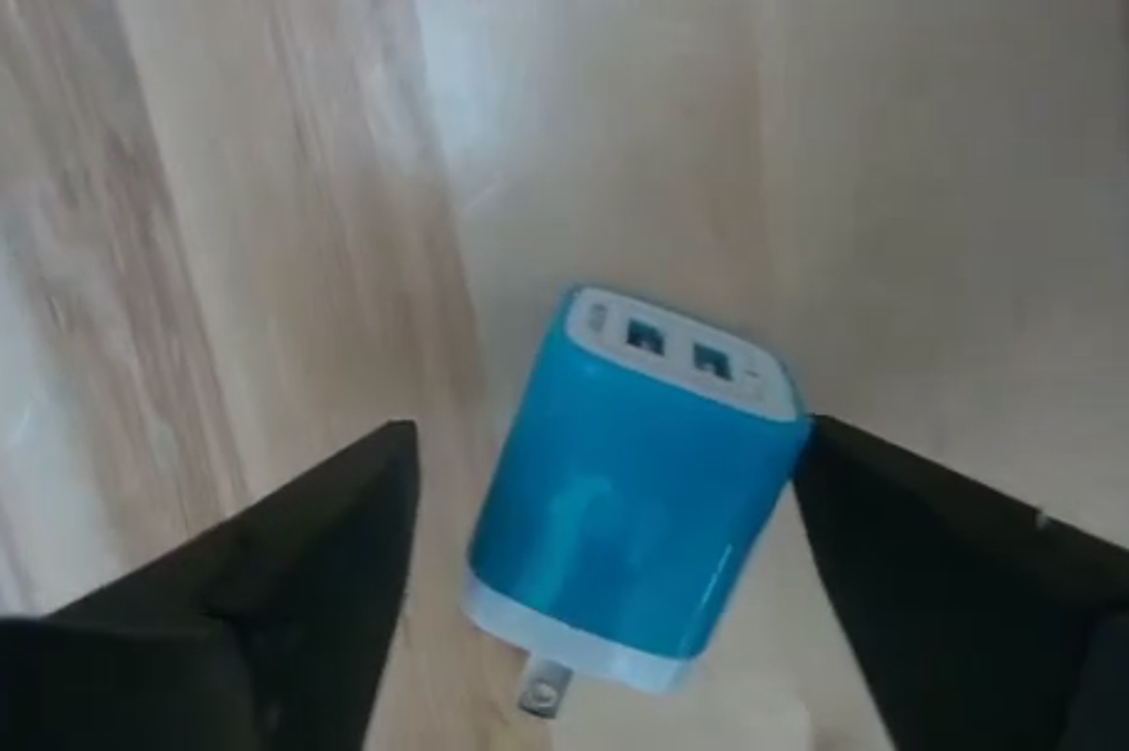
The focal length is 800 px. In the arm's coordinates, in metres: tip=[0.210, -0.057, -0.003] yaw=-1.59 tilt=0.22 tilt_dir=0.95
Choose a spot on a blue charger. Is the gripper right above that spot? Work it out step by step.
Blue charger: pixel (655, 438)
Where the gripper would land: (618, 453)
Gap right in the image ≈ 0.006 m
Gap up in the image ≈ 0.010 m
Image right, in the arm's axes = (cos(yaw), sin(yaw)) = (cos(-1.59), sin(-1.59)) = (-0.019, -1.000)
Image up, in the arm's axes = (-sin(yaw), cos(yaw)) = (1.000, -0.019)
Move = gap right * image right + gap up * image up = 0.006 * (-0.019, -1.000) + 0.010 * (1.000, -0.019) = (0.010, -0.006) m
Target = tip + move = (0.210, -0.057) + (0.010, -0.006) = (0.220, -0.063) m
Distance to move = sqrt(0.010^2 + (-0.006)^2) = 0.012 m
Lined up (within 0.02 m)? 0.012 < 0.02, so yes
